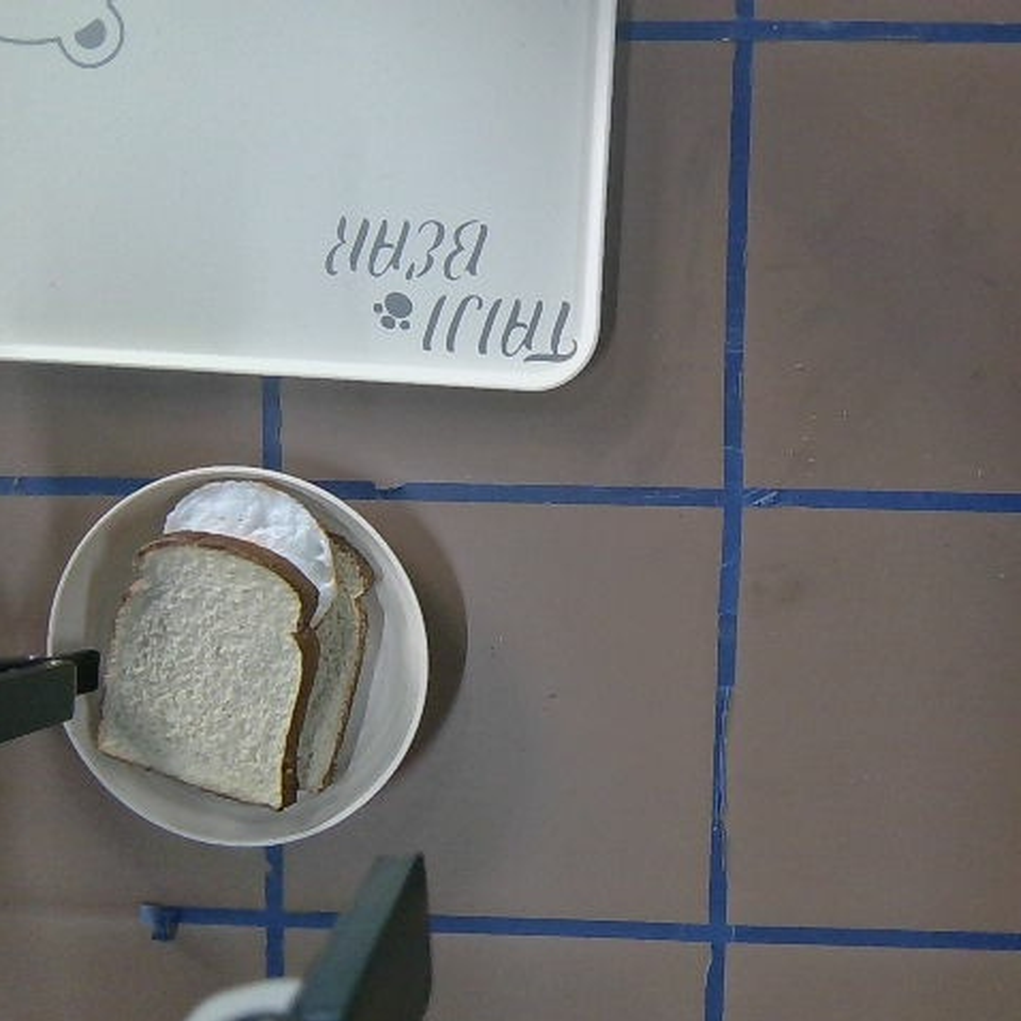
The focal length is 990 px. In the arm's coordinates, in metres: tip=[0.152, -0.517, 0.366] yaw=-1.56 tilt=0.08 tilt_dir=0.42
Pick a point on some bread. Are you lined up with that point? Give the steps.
Bread: at (210, 671)
Going straight down, the gripper lands at: (697, 608)
Error right in the image: about -0.244 m
Error up in the image: about -0.024 m
Image right, in the arm's axes = (cos(yaw), sin(yaw)) = (cos(-1.56), sin(-1.56)) = (0.011, -1.000)
Image up, in the arm's axes = (-sin(yaw), cos(yaw)) = (1.000, 0.011)
Move = error right * image right + error up * image up = -0.244 * (0.011, -1.000) + (-0.024) * (1.000, 0.011) = (-0.027, 0.244) m
Goal = tip + move = (0.152, -0.517) + (-0.027, 0.244) = (0.125, -0.273) m
Distance to move = sqrt((-0.027)^2 + 0.244^2) = 0.245 m
Lined up (within 0.02 m)? 0.245 >= 0.02, so no
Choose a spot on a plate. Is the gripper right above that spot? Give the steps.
Plate: at (391, 695)
Going straight down, the gripper lands at: (697, 608)
Error right in the image: about -0.161 m
Error up in the image: about -0.042 m
Image right, in the arm's axes = (cos(yaw), sin(yaw)) = (cos(-1.56), sin(-1.56)) = (0.011, -1.000)
Image up, in the arm's axes = (-sin(yaw), cos(yaw)) = (1.000, 0.011)
Move = error right * image right + error up * image up = -0.161 * (0.011, -1.000) + (-0.042) * (1.000, 0.011) = (-0.044, 0.161) m
Goal = tip + move = (0.152, -0.517) + (-0.044, 0.161) = (0.108, -0.356) m
Distance to move = sqrt((-0.044)^2 + 0.161^2) = 0.167 m
Lined up (within 0.02 m)? 0.167 >= 0.02, so no
